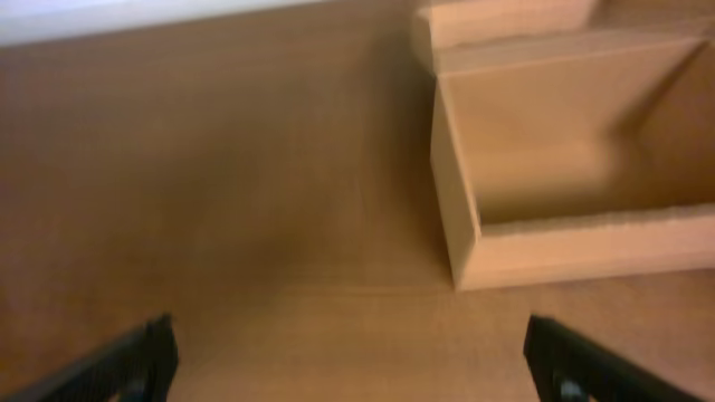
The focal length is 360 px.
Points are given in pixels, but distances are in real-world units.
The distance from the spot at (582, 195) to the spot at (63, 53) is 70 centimeters.
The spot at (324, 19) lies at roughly 48 centimeters from the camera.
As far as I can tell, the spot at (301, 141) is 39 centimeters from the camera.
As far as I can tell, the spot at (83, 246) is 36 centimeters from the camera.
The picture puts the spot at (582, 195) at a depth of 31 centimeters.
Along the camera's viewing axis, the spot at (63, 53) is 53 centimeters out.
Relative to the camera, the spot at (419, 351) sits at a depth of 27 centimeters.
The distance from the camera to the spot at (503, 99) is 29 centimeters.
